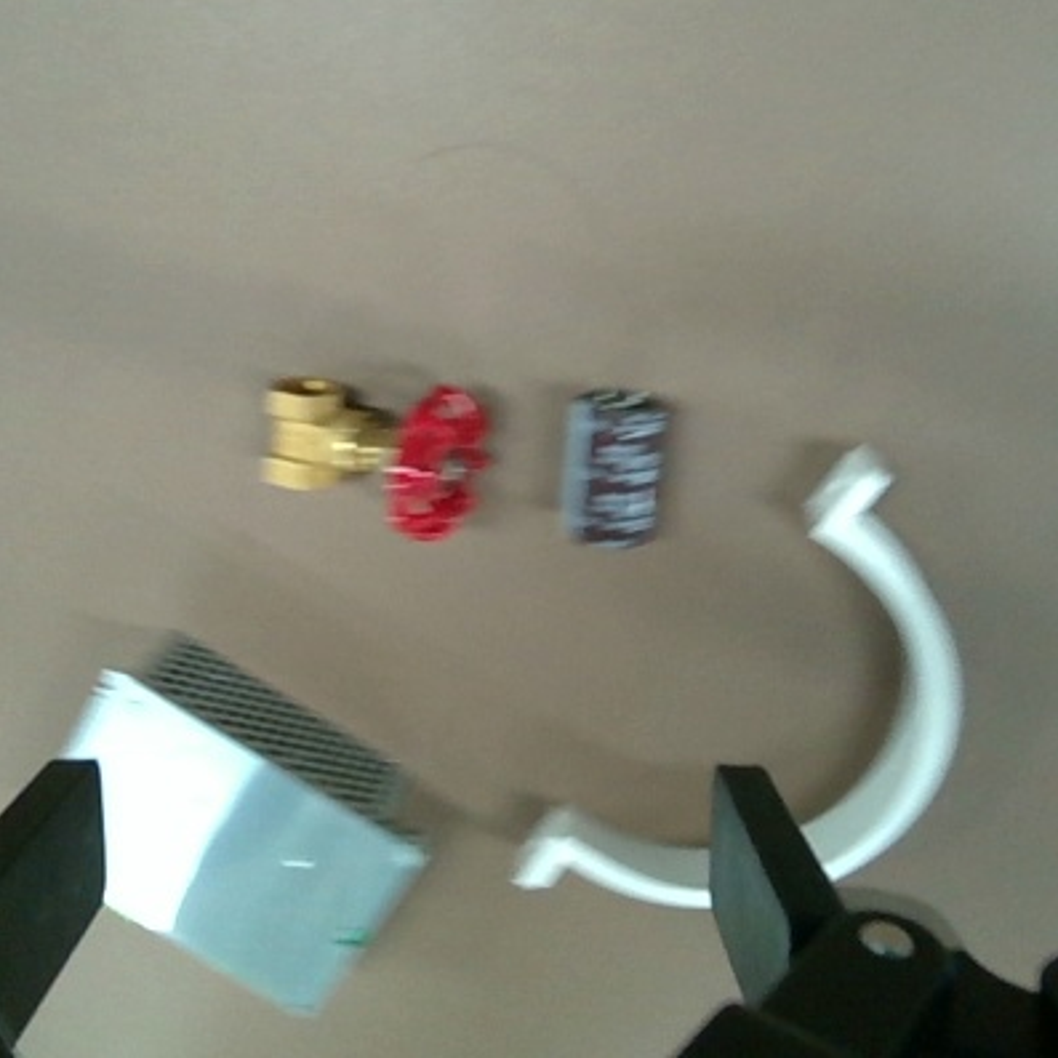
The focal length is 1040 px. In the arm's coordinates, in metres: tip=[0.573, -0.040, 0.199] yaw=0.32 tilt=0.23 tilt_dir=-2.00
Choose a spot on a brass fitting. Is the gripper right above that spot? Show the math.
Brass fitting: at (323, 438)
Spot straight below the gripper: (533, 461)
Gap right in the picture ≈ -0.067 m
Gap up in the picture ≈ 0.013 m
Picture right, in the arm's axes = (cos(yaw), sin(yaw)) = (cos(0.32), sin(0.32)) = (0.949, 0.315)
Picture up, in the arm's axes = (-sin(yaw), cos(yaw)) = (-0.315, 0.949)
Move = gap right × picture right + gap up × picture up = -0.067 × (0.949, 0.315) + 0.013 × (-0.315, 0.949) = (-0.068, -0.009) m
New position = tip + move = (0.573, -0.040) + (-0.068, -0.009) = (0.505, -0.049) m
Distance to move = √((-0.068)² + (-0.009)²) = 0.069 m
Lined up (within 0.02 m)? 0.069 ≥ 0.02, so no
